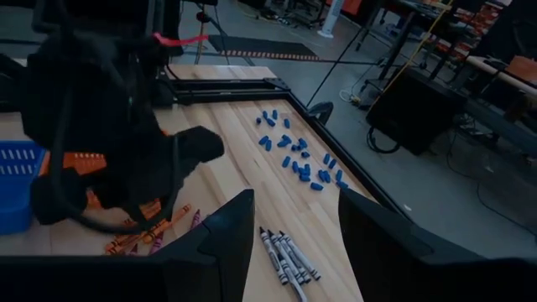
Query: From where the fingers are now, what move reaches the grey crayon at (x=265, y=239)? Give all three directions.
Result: Should be 1.9 centimeters to the left, 20.9 centimeters down and 24.0 centimeters forward.
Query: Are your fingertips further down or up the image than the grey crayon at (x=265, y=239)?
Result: The fingertips are further up in the image.
